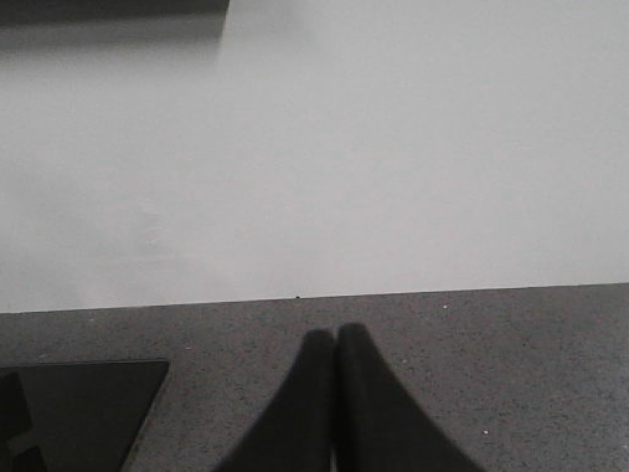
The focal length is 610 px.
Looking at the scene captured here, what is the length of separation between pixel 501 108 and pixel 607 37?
0.107m

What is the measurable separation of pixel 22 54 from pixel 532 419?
1.687 feet

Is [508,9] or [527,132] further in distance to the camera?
[527,132]

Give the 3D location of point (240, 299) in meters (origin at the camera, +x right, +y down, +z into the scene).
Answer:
(-0.077, 0.066, 0.639)

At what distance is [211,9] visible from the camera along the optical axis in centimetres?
52.3

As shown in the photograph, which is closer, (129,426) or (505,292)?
(129,426)

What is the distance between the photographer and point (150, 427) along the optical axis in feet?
1.544

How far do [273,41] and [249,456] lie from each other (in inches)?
19.69

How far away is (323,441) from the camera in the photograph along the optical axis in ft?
0.254

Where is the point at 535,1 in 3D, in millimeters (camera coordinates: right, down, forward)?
(191, -203, 514)

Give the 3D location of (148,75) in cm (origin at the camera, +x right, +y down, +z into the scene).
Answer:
(-14.9, -14.4, 54.6)

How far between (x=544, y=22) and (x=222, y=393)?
1.367ft

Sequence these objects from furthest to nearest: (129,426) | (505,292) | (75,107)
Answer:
(505,292), (75,107), (129,426)

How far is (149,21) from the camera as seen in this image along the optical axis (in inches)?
20.79

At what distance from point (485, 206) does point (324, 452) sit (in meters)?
0.547

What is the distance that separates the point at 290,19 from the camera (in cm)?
52.5

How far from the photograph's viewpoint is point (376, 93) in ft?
1.804

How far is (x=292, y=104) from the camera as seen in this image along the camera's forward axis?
555 mm

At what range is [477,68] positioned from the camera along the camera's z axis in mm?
539

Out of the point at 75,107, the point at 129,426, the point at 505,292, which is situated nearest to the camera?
the point at 129,426

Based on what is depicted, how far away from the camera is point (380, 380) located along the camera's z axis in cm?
9.2

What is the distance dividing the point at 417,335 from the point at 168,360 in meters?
0.219
